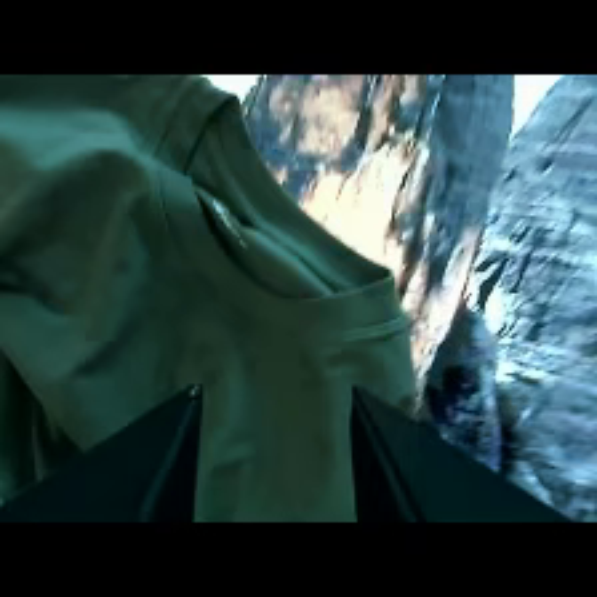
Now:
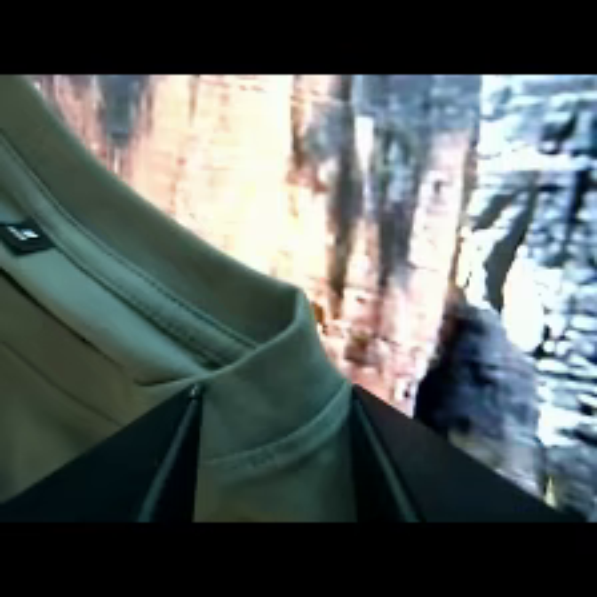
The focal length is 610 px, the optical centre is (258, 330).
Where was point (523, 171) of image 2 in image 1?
[501, 250]
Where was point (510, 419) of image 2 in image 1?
[483, 367]
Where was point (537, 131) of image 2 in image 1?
[509, 233]
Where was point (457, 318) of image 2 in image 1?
[462, 314]
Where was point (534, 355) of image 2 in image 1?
[497, 335]
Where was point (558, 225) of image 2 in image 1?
[514, 275]
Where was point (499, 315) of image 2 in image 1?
[483, 315]
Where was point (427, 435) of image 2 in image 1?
on the gripper
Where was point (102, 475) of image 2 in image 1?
on the gripper
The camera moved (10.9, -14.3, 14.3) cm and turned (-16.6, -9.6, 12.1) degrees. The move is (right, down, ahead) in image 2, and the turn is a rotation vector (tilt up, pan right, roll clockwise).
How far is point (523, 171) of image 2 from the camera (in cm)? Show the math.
Same point in image 1: (501, 250)
Lens distortion: small
Without the rotation = (501, 250) rotated by (16.6, 9.6, -12.1) degrees = (615, -32)
Parallax in y = -32 - 171 = -203 px
Pixels from centre = -32 - 330 = -362 px
Depth = (focal length × move down - pixels from centre × move ahead) / parallax = (610 × (-14.3) - (-362) × 14.3) / (-203) = (-8723 - (-5176.6)) / (-203) = -3546.4 / (-203) = 17.5 cm
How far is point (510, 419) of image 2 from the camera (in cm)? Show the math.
Same point in image 1: (483, 367)
Lens distortion: small
Without the rotation = (483, 367) rotated by (16.6, 9.6, -12.1) degrees = (603, 117)
Parallax in y = 117 - 419 = -302 px
Pixels from centre = 117 - 330 = -213 px
Depth = (focal length × move down - pixels from centre × move ahead) / parallax = (610 × (-14.3) - (-213) × 14.3) / (-302) = (-8723 - (-3045.9)) / (-302) = -5677.1 / (-302) = 18.8 cm
